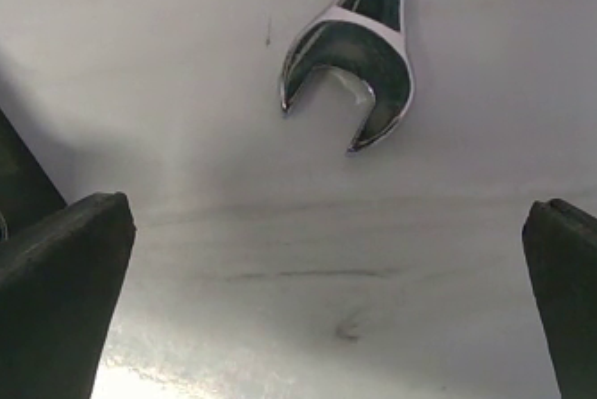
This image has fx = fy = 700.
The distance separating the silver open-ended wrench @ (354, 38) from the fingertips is 4.6 centimetres.
